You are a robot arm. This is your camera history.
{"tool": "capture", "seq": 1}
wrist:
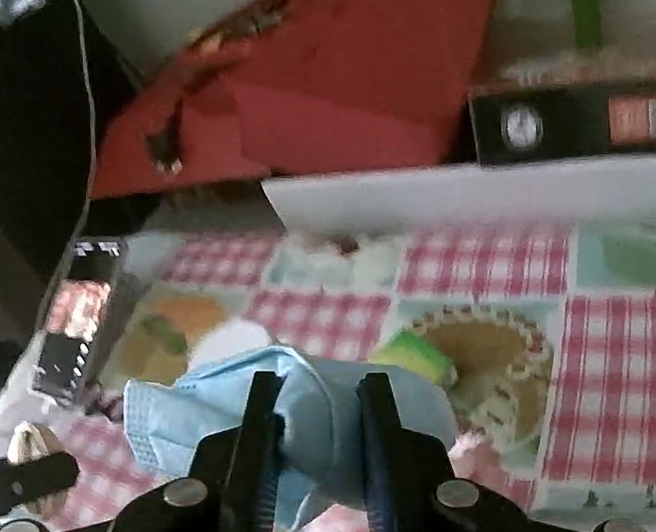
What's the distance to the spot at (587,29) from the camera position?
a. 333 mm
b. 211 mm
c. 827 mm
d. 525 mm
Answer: d. 525 mm
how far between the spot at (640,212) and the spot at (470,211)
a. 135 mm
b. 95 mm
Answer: a. 135 mm
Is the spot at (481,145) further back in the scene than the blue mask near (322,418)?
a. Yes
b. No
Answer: a. Yes
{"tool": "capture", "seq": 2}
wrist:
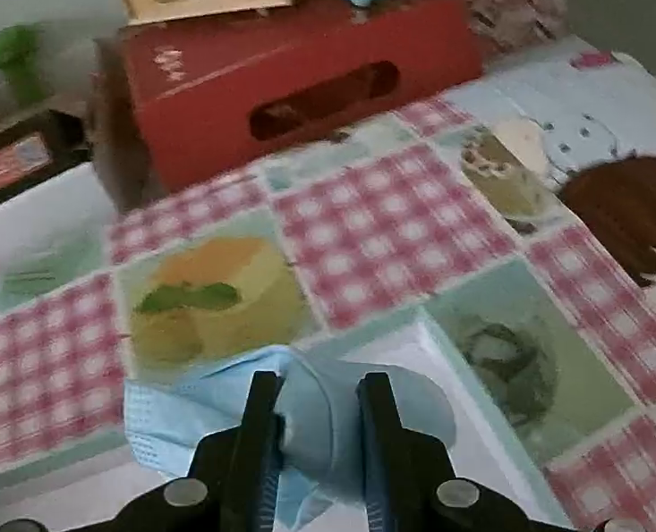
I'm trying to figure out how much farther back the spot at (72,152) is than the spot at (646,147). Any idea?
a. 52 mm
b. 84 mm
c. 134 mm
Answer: b. 84 mm
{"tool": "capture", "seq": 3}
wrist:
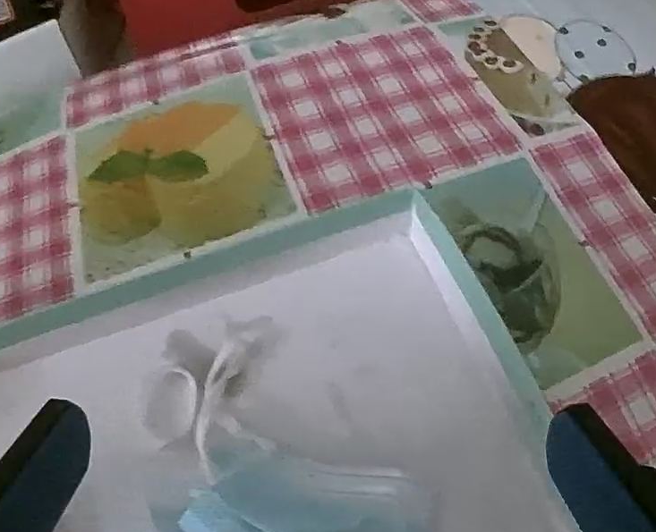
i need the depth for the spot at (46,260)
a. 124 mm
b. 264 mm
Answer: b. 264 mm
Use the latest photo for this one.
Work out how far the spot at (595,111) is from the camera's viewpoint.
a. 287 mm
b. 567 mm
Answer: a. 287 mm
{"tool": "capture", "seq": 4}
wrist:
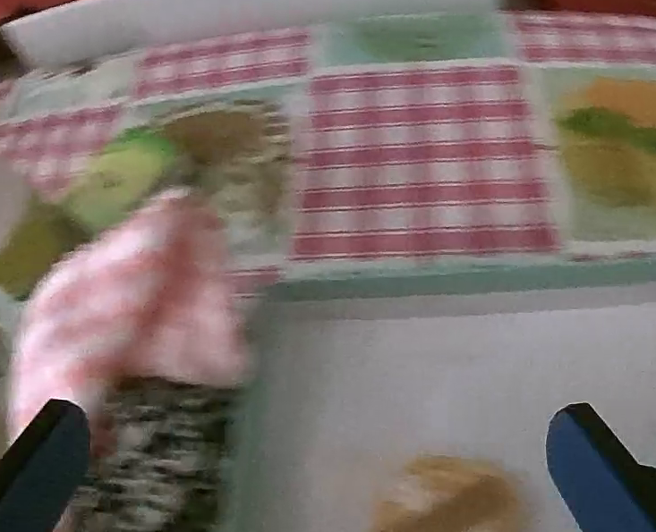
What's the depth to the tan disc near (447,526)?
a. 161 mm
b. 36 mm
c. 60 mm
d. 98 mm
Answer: a. 161 mm
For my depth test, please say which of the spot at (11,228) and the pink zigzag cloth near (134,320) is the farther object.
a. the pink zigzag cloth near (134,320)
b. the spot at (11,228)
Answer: b. the spot at (11,228)
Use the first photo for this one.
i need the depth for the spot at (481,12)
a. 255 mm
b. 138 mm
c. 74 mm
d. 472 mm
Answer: d. 472 mm
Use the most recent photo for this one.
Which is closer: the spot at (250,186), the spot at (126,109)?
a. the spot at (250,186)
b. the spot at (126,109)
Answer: a. the spot at (250,186)
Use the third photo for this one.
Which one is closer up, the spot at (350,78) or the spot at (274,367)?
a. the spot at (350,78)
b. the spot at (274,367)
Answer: b. the spot at (274,367)
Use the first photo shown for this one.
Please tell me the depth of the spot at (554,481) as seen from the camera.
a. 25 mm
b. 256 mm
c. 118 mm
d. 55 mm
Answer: b. 256 mm
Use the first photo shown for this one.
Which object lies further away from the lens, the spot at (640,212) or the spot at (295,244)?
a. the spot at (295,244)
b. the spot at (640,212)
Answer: a. the spot at (295,244)
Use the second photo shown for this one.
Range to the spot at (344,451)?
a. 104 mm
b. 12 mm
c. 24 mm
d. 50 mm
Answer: a. 104 mm
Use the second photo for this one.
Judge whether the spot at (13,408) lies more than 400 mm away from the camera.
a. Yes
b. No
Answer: b. No
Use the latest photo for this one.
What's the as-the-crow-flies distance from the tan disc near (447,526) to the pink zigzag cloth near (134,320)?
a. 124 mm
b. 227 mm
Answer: a. 124 mm
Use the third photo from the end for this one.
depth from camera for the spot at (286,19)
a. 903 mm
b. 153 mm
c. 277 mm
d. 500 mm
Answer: d. 500 mm
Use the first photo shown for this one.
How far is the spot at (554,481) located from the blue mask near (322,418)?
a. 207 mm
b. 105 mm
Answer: a. 207 mm
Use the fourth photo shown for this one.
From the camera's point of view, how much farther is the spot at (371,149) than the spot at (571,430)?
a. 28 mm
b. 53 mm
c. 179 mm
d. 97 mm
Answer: c. 179 mm
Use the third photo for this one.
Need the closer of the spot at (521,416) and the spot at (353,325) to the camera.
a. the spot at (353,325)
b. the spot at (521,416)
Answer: b. the spot at (521,416)
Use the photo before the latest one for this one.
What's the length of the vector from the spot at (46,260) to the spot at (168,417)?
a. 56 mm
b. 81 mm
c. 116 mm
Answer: c. 116 mm
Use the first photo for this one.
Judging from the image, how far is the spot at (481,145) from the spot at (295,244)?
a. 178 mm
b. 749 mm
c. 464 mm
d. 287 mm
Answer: a. 178 mm
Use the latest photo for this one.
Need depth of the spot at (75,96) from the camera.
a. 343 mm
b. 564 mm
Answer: a. 343 mm
